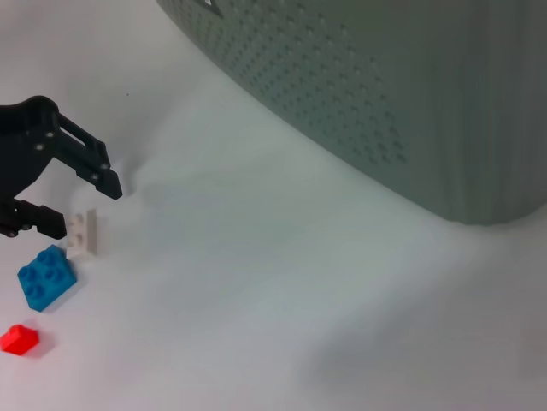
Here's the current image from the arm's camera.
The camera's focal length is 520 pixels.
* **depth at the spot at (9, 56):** 19 inches
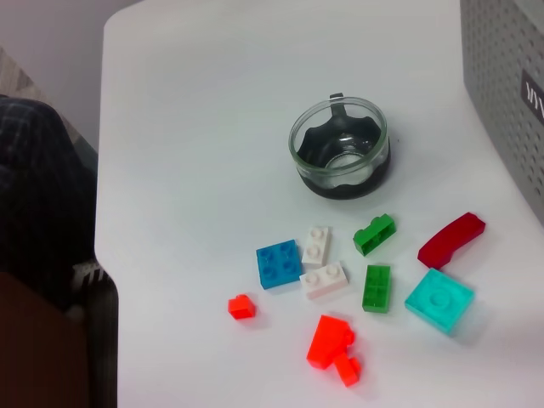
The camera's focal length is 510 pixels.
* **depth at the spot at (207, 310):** 15 inches
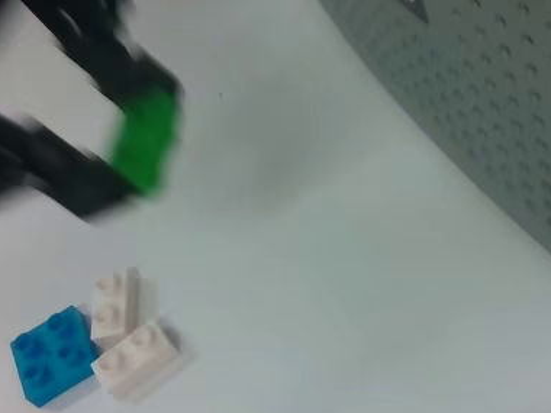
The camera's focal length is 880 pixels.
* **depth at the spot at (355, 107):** 15 inches
